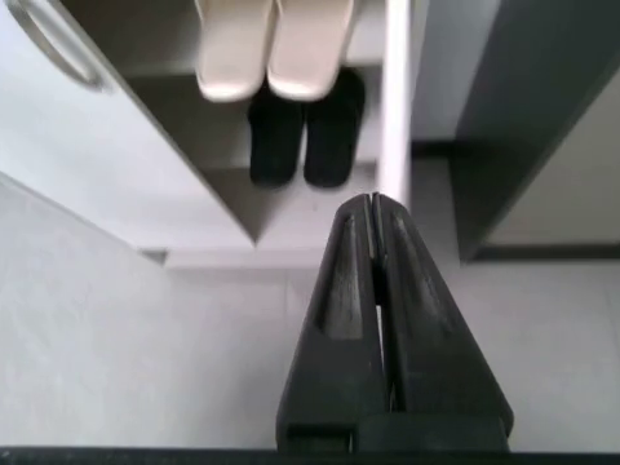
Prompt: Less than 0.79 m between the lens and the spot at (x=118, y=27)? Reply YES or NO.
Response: YES

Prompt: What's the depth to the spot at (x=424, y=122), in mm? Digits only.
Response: 1037

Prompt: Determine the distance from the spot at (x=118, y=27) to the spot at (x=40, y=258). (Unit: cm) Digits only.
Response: 78.0

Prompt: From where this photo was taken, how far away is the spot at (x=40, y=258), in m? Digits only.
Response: 1.109

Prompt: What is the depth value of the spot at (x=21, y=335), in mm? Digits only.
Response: 1045

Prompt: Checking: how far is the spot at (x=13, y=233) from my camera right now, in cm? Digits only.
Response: 114.8

